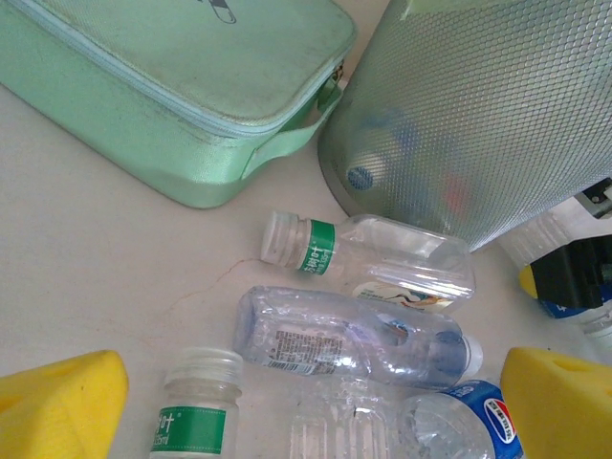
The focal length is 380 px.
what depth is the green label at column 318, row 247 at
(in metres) 0.269 metres
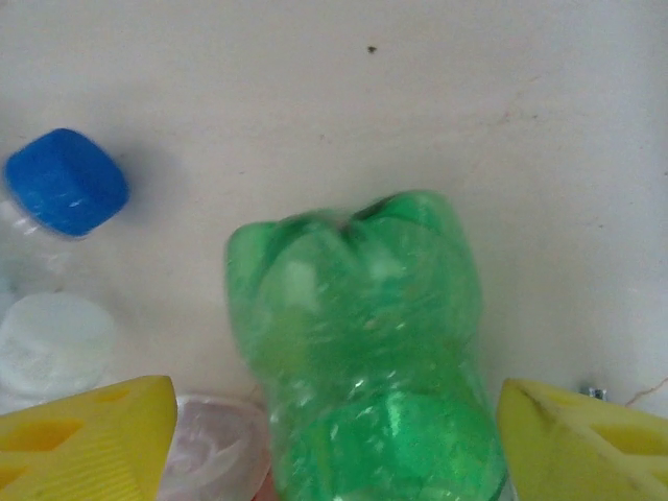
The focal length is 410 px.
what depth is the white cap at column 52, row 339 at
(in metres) 0.118 metres
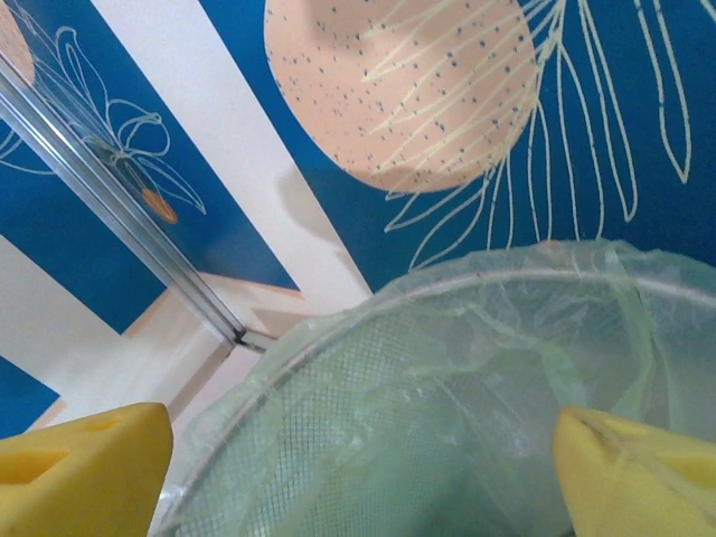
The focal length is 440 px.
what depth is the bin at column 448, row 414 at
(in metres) 0.249 metres
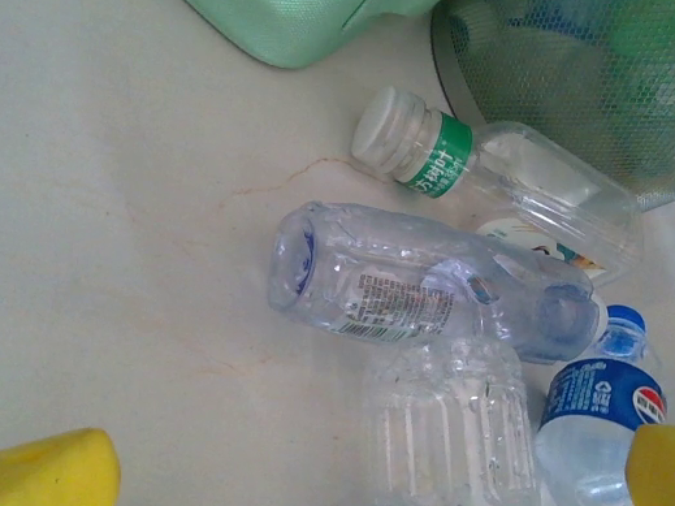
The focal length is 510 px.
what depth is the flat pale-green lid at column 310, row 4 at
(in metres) 0.221 metres
